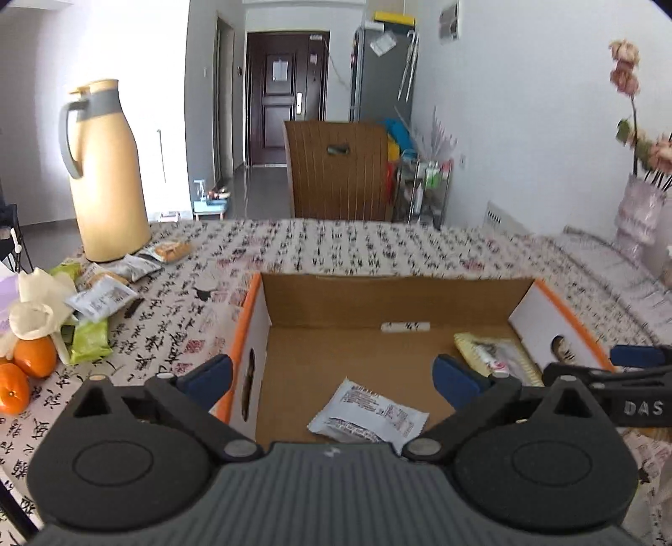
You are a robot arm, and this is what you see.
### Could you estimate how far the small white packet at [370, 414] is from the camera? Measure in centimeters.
It's 23.0 centimeters away.

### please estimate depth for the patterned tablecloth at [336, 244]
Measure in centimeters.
It's 53.2 centimeters away.

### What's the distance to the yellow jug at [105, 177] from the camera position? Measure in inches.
The yellow jug at [105, 177] sits about 15.1 inches away.

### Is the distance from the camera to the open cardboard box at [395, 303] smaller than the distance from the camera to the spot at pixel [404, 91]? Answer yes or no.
Yes.

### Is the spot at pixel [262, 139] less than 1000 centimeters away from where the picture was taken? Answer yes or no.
Yes.

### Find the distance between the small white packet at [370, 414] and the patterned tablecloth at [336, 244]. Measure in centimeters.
I get 34.5 centimeters.

